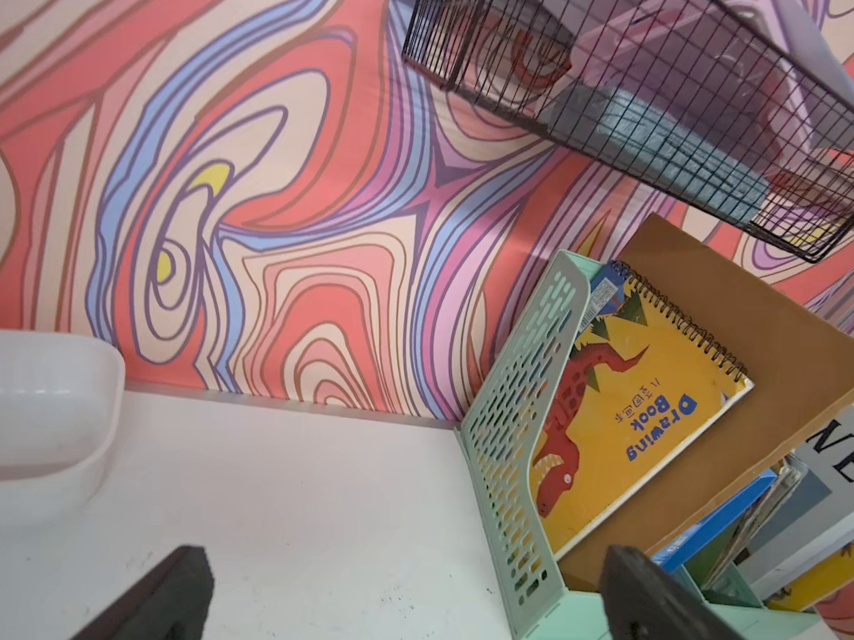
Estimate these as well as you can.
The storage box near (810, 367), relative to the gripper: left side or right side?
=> right
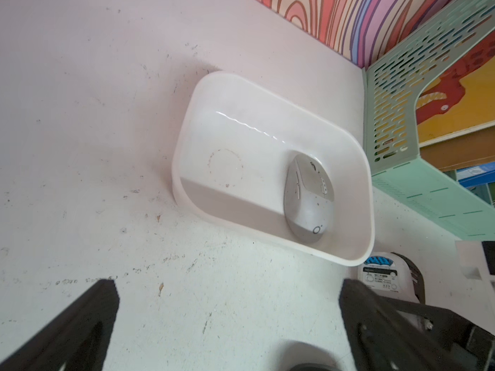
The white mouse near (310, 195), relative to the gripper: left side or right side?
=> right
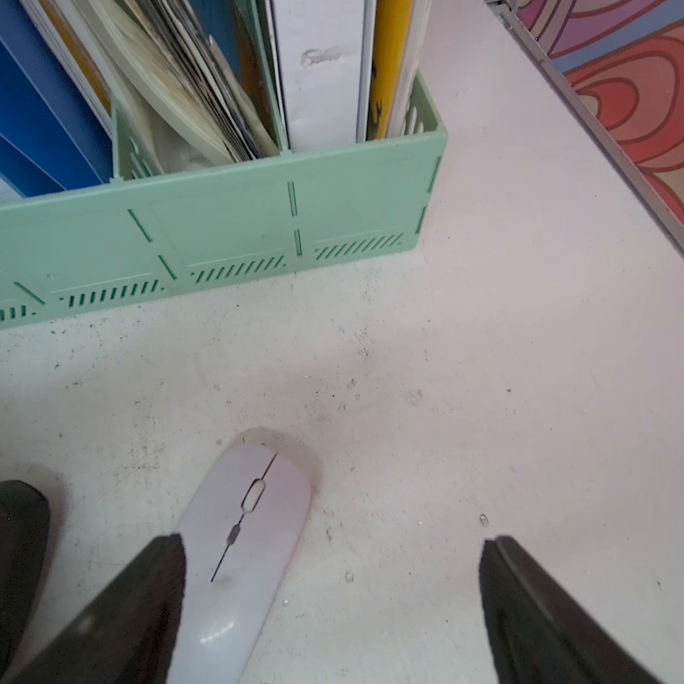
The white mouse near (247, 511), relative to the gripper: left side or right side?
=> left
